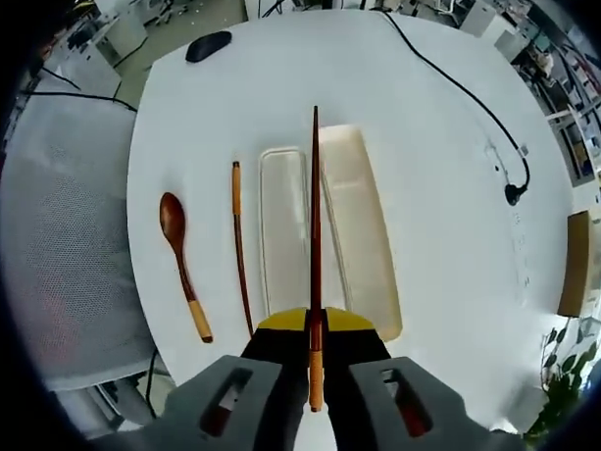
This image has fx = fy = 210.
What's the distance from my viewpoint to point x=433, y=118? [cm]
~23.5 centimeters.

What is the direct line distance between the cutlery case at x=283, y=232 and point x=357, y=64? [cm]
~29.2 centimeters.

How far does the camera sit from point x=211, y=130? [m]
~0.243 meters.

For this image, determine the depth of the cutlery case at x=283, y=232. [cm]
~22.0 centimeters.

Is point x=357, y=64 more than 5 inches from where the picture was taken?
Yes.

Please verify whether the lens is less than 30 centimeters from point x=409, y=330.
Yes.

